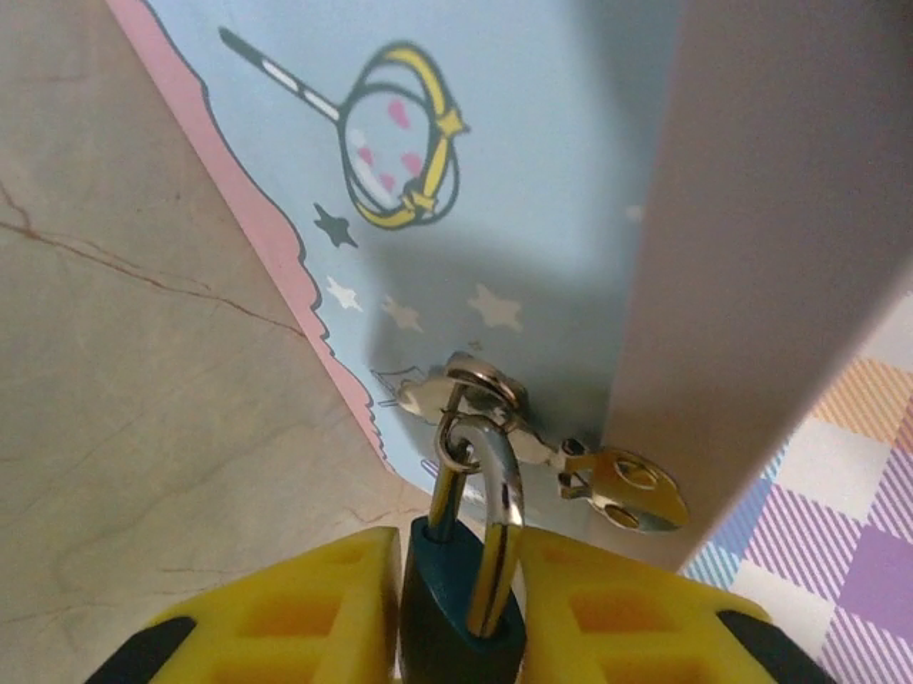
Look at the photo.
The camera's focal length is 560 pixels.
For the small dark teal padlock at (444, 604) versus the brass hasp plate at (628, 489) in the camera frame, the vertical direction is down.
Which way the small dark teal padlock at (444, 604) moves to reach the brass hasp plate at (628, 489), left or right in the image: right.
